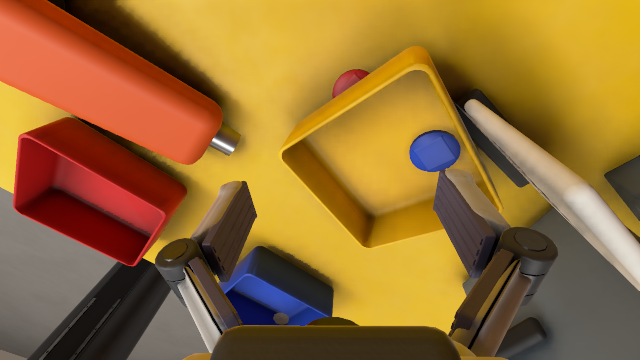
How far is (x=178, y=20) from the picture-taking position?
19.3 cm

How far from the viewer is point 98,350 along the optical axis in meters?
0.657

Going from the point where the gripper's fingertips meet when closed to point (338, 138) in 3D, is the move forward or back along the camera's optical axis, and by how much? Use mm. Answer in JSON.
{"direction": "forward", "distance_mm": 88}

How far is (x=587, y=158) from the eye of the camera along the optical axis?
220 mm

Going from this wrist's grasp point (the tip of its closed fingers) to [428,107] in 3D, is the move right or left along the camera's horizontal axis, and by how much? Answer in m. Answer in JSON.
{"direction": "right", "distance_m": 0.069}

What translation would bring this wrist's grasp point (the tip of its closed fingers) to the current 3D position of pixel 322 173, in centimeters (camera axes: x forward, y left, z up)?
(10.1, 0.9, 1.3)

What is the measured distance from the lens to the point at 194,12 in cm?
18.9

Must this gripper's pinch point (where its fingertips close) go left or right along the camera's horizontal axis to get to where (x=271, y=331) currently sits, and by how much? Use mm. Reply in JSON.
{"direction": "left", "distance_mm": 17}

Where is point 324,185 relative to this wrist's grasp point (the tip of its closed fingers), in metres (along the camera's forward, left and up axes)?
(0.096, 0.007, 0.002)

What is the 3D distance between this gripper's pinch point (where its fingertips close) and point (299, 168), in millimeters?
83

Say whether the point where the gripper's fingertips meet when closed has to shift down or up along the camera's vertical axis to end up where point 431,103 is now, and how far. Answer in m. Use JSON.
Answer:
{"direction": "up", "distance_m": 0.063}

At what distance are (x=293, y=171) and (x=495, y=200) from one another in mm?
147

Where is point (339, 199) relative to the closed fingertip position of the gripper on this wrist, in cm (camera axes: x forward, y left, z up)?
(10.7, -0.7, -1.1)

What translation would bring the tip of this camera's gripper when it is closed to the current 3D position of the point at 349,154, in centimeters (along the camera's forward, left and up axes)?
(9.6, -1.6, 3.0)

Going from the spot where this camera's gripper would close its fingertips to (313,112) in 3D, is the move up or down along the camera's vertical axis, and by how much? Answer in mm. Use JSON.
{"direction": "up", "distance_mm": 63}

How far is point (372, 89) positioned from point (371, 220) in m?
0.154

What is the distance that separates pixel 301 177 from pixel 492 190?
0.448 ft

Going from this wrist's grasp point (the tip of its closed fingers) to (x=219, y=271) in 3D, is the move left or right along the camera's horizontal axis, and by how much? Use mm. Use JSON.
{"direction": "left", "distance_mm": 53}

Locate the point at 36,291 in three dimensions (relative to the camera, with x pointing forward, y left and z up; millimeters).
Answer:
(2026, 2236, -880)

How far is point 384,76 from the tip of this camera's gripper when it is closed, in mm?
77
